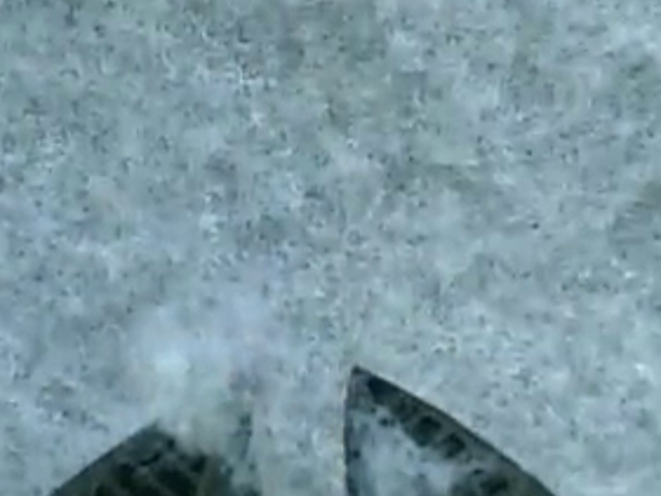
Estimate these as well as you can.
What's the z-distance of point [483, 318] from the camera? A rough figure will do. Answer: 135 millimetres
How far is point [483, 318] from point [281, 36]? A rough figure will do. Answer: 45 millimetres
Point [363, 391] — depth? A rough figure will do. Answer: 124 millimetres
How far into the scene is point [471, 356], counting from the camera? A rough figure will do. Answer: 135 millimetres
what depth is point [149, 334] at
A rough figure will do. Answer: 135 millimetres
